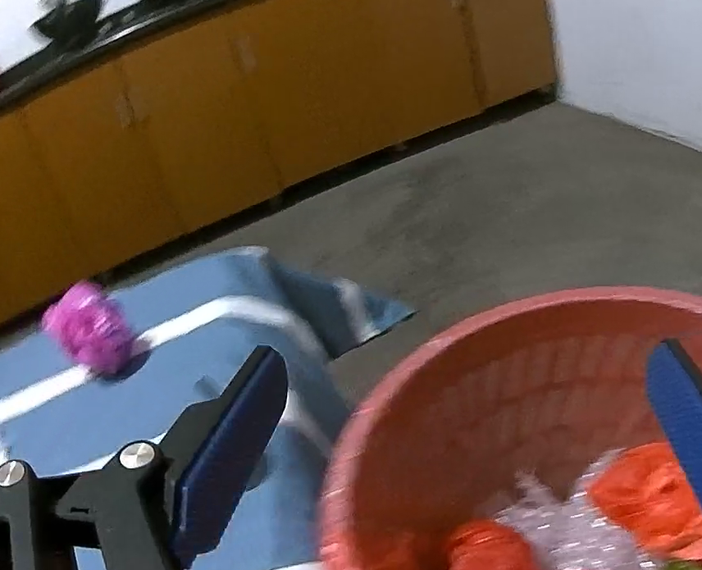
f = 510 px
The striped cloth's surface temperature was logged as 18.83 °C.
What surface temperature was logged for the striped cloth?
18.83 °C
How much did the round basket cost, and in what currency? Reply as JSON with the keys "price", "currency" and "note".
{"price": null, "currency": null, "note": "The photo can't show what the basket cost."}
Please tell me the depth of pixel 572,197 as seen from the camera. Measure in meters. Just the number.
1.29
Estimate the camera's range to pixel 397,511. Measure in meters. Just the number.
0.28
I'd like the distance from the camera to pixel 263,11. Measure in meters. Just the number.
1.40
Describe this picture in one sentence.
A gripper with blue-padded fingers is over a reddish basket holding crumpled plastic, next to a striped blue cloth with a bright pink crumpled item on it, with wooden cabinets and a grey floor behind.
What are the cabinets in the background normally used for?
They are normally used for storing things.
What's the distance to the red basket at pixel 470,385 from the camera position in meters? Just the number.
0.34
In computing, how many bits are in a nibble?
Four bits
